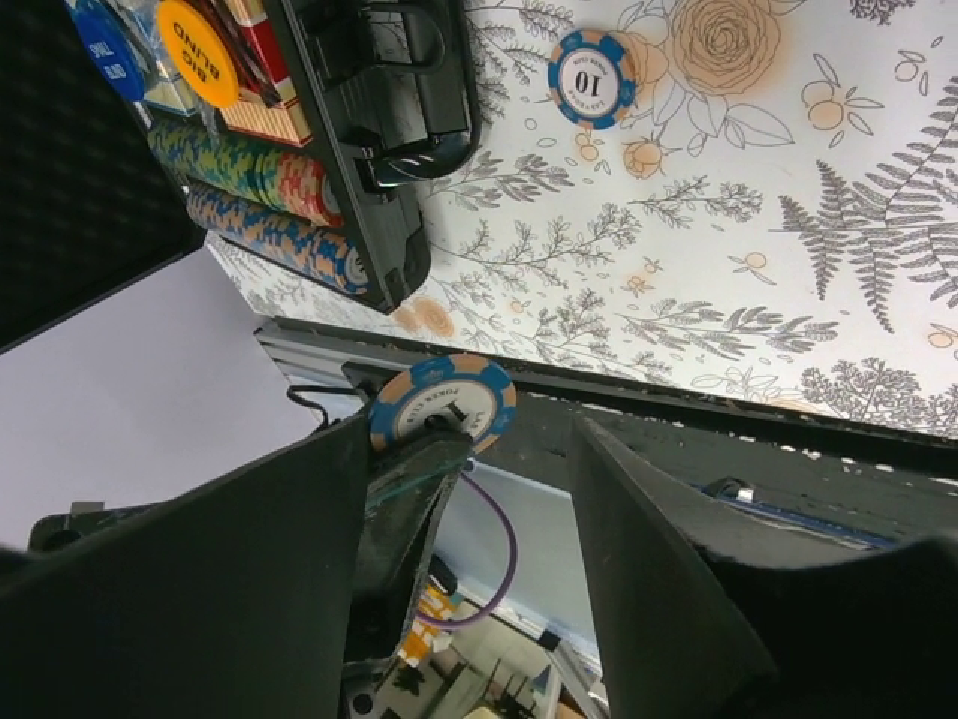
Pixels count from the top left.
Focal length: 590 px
1. How far forward until the jaws are level with the thin blue-and-white round chip @ 460,388 in m? Reply in plain English.
0.008 m more.
2. How much approach distance remains between the fingertips and the yellow button in m? Reply in plain English.
Close to 0.203 m.
3. How far should you strafe to line up with the yellow button in m? Reply in plain English.
0.125 m to the left, approximately.
